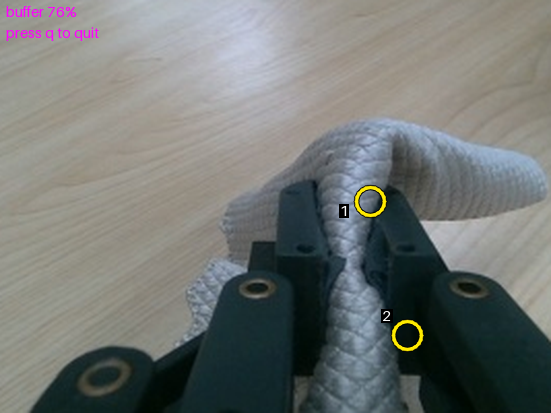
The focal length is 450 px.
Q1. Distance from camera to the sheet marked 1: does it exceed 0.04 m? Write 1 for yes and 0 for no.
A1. 1

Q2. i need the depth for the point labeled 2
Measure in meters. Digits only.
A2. 0.081

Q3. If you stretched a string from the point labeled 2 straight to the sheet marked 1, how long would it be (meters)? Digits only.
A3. 0.030

